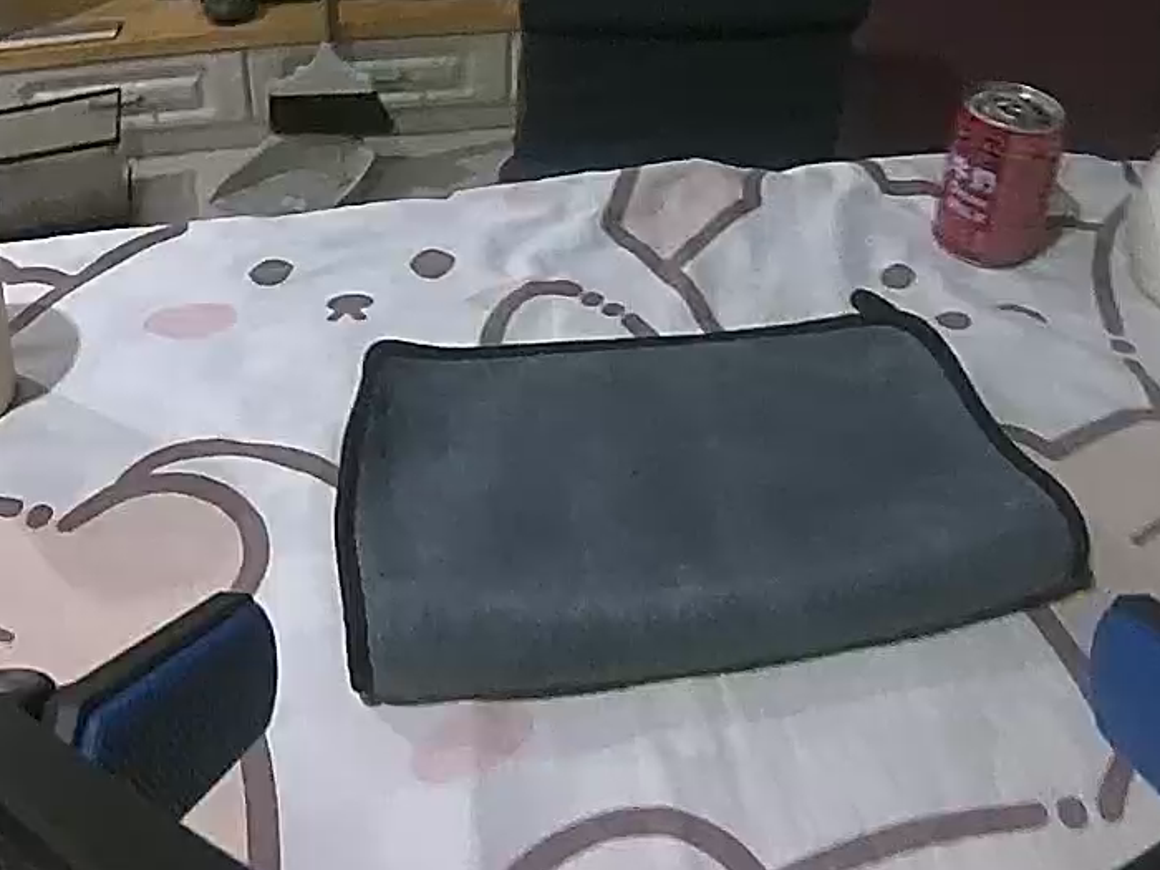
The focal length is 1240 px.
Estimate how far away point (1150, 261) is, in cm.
66.8
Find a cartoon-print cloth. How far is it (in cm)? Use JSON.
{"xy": [938, 787], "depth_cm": 41.8}
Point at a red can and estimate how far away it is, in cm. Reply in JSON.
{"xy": [995, 211], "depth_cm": 67.0}
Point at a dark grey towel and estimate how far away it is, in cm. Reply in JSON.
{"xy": [552, 517], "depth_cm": 49.8}
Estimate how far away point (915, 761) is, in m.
0.426
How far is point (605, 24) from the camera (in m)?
1.277
